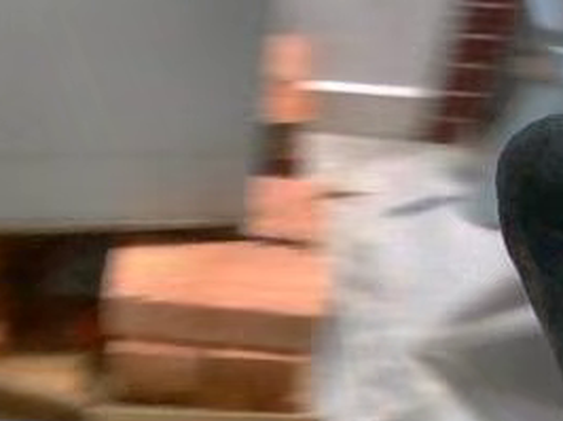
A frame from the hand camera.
> What's the range from the camera to pixel <164, 218>?
A. 451 mm B. 841 mm
B. 841 mm
> How much distance separates the camera from pixel <288, 307>?
A. 1432 mm B. 856 mm C. 2395 mm
B. 856 mm
> Could you estimate how far pixel <515, 252> is from the camera?
A. 106 mm B. 64 mm
A. 106 mm
> Camera-wise, pixel <75, 362> or pixel <248, 70>, which is closer?
A. pixel <248, 70> B. pixel <75, 362>
A. pixel <248, 70>
> Less than 2000 mm between the lens and pixel <310, 191>?
A. Yes B. No
A. Yes
